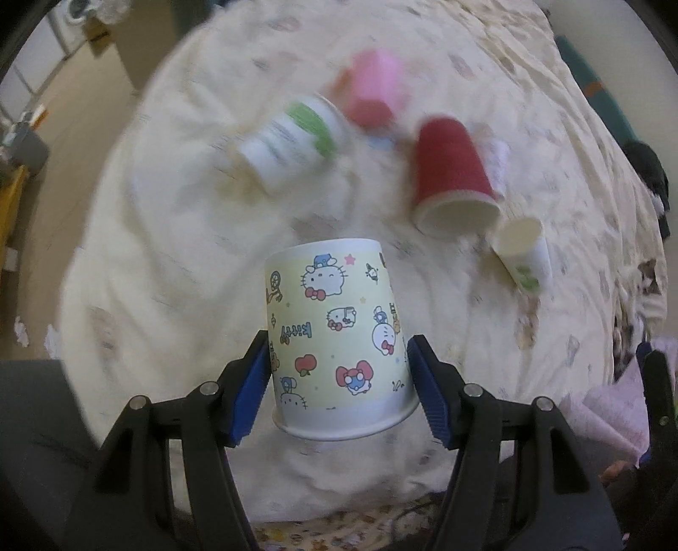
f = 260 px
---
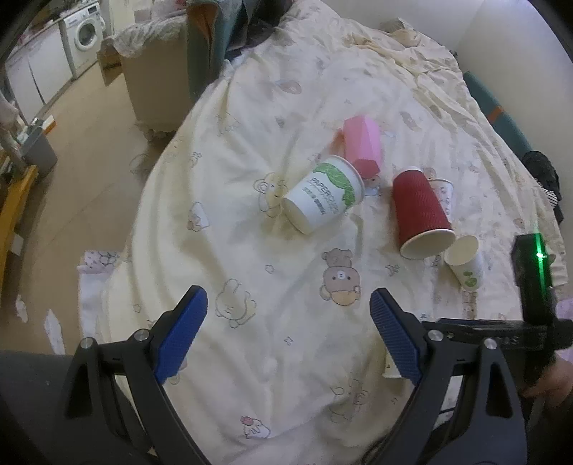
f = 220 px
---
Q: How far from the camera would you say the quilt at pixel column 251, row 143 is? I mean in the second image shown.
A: Roughly 268 millimeters.
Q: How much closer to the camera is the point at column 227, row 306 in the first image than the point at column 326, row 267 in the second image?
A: 56 millimeters.
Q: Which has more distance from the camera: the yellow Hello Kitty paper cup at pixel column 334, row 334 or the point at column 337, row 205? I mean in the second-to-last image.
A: The point at column 337, row 205.
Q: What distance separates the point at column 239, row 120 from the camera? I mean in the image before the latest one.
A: Roughly 216 millimeters.
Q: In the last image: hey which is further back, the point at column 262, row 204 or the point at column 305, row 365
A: The point at column 262, row 204.
